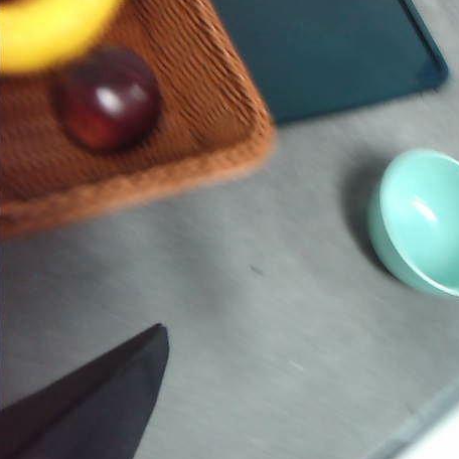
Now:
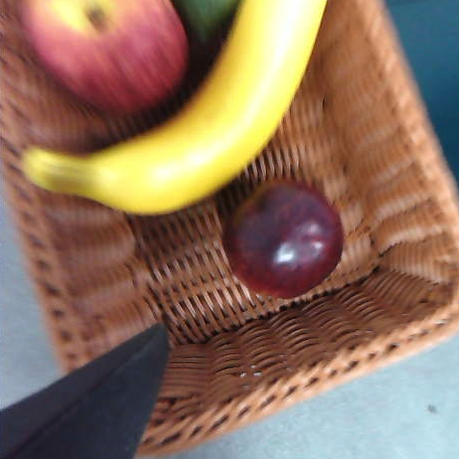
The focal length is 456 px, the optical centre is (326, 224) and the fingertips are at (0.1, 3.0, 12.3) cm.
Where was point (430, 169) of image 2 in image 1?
[227, 50]
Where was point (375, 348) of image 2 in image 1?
[188, 164]
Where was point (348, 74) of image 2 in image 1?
out of view
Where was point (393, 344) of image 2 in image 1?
[203, 162]
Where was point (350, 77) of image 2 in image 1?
out of view
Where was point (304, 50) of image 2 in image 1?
out of view
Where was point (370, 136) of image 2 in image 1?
[182, 38]
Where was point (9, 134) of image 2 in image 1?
out of view
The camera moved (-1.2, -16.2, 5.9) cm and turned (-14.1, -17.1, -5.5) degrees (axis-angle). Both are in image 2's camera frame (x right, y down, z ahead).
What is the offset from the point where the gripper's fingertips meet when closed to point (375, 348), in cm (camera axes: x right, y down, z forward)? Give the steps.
Same point in image 1: (188, 164)
Lens distortion: small
With the camera's turn undone = (188, 164) rotated by (14.1, 17.1, 5.5) degrees = (336, 41)
Disparity in y = 41 − 348 = -307 px
Pixels from centre = 41 − 224 = -183 px
Depth = (focal length × move down − pixels from centre × move ahead) ÷ disparity = (456 × (-16.2) − (-183) × 5.9) ÷ (-307) = (-7387.2 − (-1079.7)) ÷ (-307) = -6307.5 ÷ (-307) = 20.5 cm
Right of the camera = (x − centre x) × depth ÷ focal length = (375 − 326) × 20.5 ÷ 456 = 2.2 cm
Down from the camera = (y − centre y) × depth ÷ focal length = (348 − 224) × 20.5 ÷ 456 = 5.6 cm
Offset = (right, down, depth) − fingertips = (2.2, 5.6, 20.5) − (0.1, 3.0, 12.3) = (2.1, 2.6, 8.2) cm
Would the fingertips close on that exact spot? no
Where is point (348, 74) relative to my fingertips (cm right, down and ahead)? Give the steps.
Same point in image 1: out of view, so can't triangulate
Estimated depth ≈ 25.9 cm
Right of the camera = (x − centre x) × depth ÷ focal length = (348 − 326) × 25.9 ÷ 456 = 1.2 cm
Down from the camera = (y − centre y) × depth ÷ focal length = (74 − 224) × 25.9 ÷ 456 = -8.5 cm
Offset = (right, down, depth) − fingertips = (1.2, -8.5, 25.9) − (0.1, 3.0, 12.3) = (1.1, -11.5, 13.6) cm
Would the fingertips close on that exact spot? no
